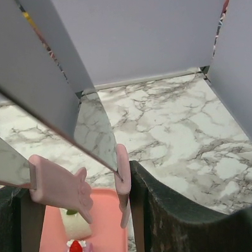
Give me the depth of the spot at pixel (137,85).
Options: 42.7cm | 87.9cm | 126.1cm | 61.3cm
61.3cm
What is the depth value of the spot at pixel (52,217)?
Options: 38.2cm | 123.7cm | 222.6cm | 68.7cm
38.2cm
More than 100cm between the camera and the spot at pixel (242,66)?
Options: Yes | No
No
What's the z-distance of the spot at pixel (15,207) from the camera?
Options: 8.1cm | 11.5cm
8.1cm
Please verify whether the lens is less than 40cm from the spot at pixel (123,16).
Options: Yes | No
No
